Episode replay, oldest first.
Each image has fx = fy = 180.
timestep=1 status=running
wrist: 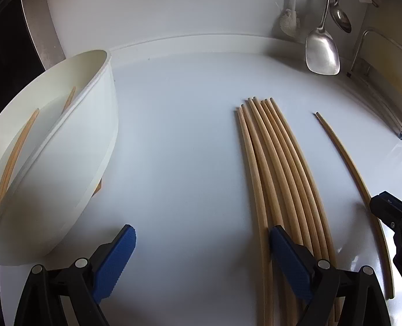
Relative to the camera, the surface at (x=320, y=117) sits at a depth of 0.186 m.
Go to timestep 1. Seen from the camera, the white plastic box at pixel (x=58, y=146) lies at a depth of 0.076 m.
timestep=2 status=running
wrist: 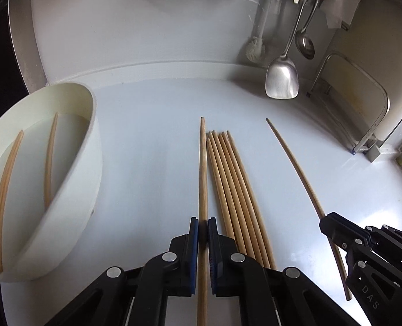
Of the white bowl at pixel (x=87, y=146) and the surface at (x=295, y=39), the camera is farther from the surface at (x=295, y=39).
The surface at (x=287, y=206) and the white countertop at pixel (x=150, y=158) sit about 0.185 m from each other.
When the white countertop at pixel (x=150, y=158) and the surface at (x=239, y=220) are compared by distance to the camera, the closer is the surface at (x=239, y=220).
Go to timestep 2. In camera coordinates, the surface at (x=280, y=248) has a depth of 0.168 m.
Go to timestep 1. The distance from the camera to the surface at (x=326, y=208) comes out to 0.121 m.
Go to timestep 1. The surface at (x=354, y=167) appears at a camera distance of 0.139 m.
